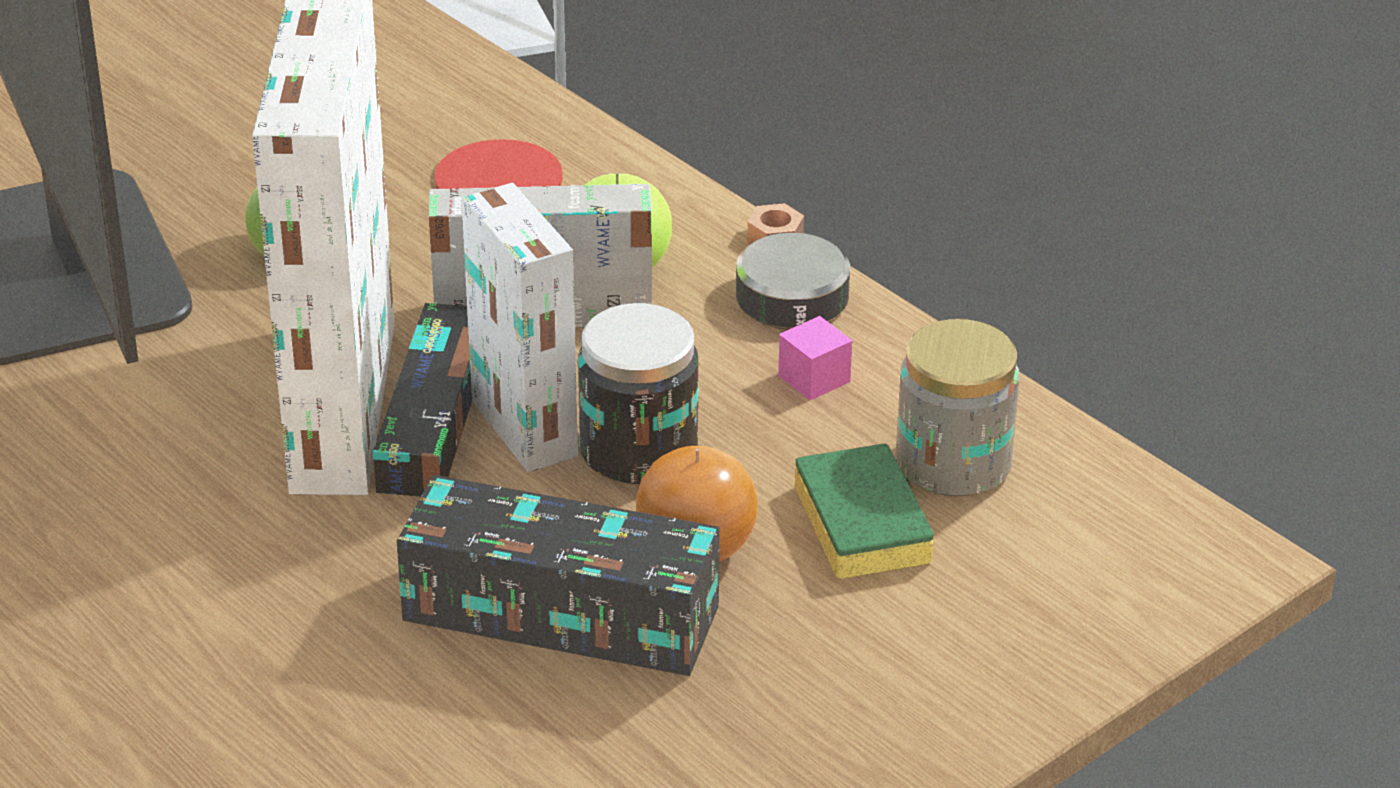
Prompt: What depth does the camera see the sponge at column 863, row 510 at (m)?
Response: Close to 1.96 metres.

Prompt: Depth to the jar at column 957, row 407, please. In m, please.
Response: 1.96 metres, roughly.

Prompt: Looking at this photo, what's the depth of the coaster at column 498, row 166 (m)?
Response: The camera is 2.33 metres from the coaster at column 498, row 166.

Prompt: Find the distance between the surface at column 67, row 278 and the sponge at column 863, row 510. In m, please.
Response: Estimated: 0.65 metres.

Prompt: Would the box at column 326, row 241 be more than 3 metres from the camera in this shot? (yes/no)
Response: No.

